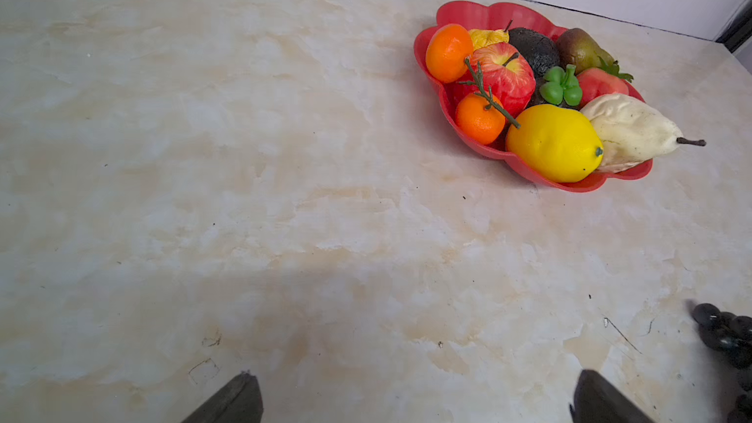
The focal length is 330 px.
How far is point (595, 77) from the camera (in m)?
0.340
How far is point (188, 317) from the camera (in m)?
0.198
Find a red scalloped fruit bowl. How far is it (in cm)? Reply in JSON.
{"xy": [468, 14], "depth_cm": 37.0}
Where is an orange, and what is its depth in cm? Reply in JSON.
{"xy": [452, 45], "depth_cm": 27.0}
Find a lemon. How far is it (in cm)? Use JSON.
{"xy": [553, 141], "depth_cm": 26.1}
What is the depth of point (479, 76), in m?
0.266
